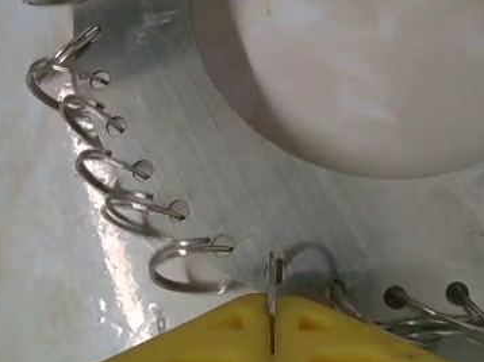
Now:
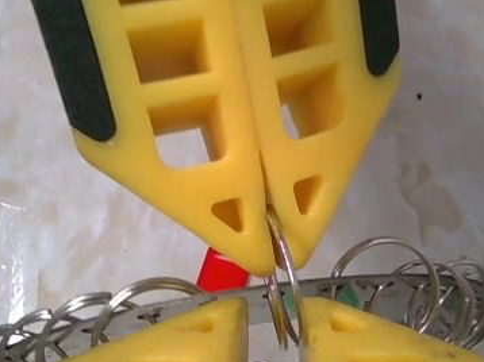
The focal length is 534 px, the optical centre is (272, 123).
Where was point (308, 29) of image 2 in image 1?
moved
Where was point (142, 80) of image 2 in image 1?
moved
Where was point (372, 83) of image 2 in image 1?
moved
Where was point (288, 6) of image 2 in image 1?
moved
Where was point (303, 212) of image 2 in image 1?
moved
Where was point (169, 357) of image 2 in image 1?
on the gripper
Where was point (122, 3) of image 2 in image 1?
moved
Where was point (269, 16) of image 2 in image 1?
moved
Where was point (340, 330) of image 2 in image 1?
on the gripper
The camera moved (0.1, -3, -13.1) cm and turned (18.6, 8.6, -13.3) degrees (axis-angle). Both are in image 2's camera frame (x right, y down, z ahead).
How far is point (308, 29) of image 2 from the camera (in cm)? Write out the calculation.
In image 1: it moved, so can't triangulate
Depth ~ 9.0 cm
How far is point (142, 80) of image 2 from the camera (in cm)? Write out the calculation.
In image 1: it moved, so can't triangulate
Depth ~ 8.8 cm
